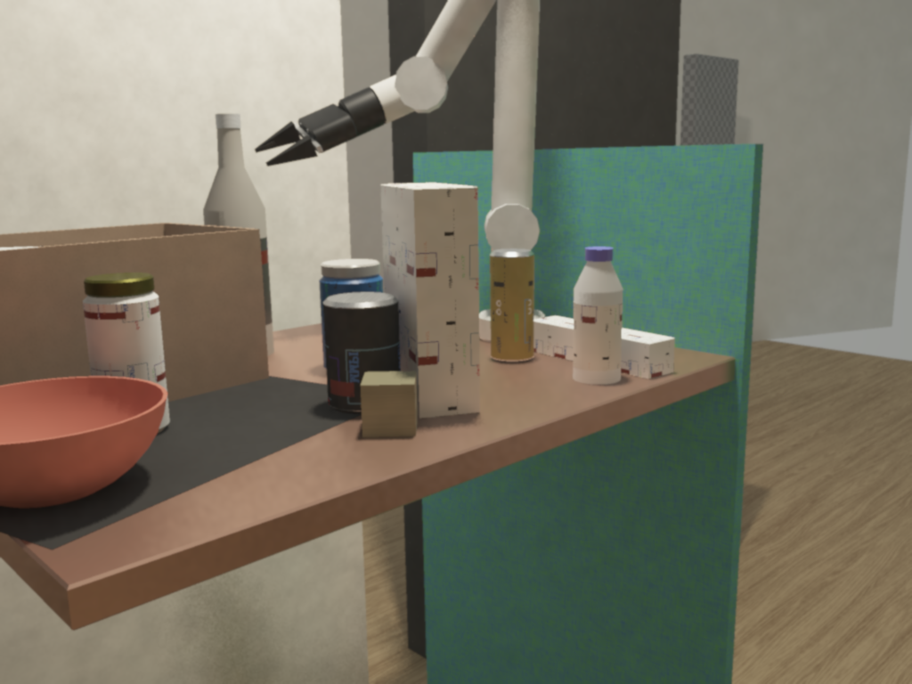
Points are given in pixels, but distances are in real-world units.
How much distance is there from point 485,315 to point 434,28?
387 mm

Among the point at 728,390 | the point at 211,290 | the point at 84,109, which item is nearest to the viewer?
the point at 211,290

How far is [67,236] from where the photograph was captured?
972 millimetres

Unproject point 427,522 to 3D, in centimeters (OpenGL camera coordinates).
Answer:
(-5.0, -32.4, -152.0)

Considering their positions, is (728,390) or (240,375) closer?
(240,375)

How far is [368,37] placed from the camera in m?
4.02

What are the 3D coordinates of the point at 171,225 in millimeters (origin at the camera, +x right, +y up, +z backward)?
(-353, 144, -1048)

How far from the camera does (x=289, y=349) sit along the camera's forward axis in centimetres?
111.7

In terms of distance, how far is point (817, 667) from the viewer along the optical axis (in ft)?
6.16

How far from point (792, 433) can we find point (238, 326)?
119.02 inches

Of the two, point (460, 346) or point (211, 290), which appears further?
point (211, 290)

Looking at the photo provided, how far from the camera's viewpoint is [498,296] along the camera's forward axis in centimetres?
100.6

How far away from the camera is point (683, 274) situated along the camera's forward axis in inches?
41.97

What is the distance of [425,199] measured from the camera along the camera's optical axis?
767mm

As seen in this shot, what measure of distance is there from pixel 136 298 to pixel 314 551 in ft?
3.27

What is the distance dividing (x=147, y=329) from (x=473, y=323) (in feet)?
0.97

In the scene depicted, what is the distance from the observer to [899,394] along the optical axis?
399.1cm
